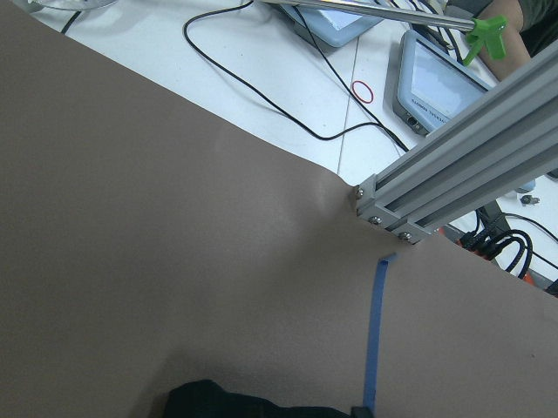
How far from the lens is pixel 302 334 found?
26.9 cm

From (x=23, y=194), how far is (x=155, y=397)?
5.21 inches

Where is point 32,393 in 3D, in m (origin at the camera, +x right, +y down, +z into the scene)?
(-0.115, 0.085, 0.188)

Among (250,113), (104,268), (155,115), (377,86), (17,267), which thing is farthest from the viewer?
(377,86)

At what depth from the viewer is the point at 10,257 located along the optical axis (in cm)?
20.8

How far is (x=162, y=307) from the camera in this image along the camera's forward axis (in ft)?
0.767

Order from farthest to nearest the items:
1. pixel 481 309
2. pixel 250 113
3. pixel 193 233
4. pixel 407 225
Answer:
pixel 250 113 > pixel 481 309 > pixel 407 225 > pixel 193 233

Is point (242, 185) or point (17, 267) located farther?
point (242, 185)

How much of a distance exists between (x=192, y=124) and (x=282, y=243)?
0.110 meters

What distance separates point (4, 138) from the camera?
232mm

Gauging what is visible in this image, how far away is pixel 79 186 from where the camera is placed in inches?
9.49

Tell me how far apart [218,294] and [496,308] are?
0.904 feet

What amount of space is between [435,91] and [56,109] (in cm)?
60.5

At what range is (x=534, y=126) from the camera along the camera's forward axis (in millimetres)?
233

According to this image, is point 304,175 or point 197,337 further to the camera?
point 304,175

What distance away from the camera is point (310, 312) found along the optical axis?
0.919 ft

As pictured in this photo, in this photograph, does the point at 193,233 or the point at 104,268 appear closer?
the point at 104,268

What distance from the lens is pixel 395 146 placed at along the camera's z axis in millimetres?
599

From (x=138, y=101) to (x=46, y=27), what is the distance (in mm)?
78

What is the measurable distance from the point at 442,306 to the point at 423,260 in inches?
1.64

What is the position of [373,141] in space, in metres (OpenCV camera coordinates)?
(0.135, -0.100, 0.580)

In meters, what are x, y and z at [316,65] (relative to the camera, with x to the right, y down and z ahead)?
(0.055, -0.214, 0.594)

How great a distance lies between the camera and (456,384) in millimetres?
315
